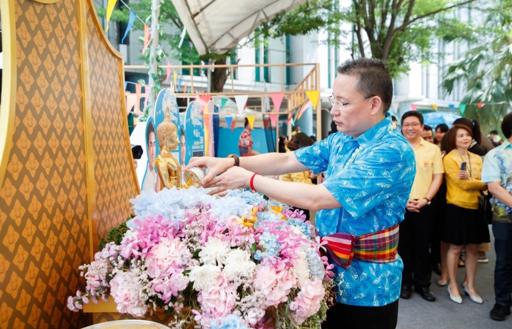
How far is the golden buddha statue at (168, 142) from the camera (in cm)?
178.1
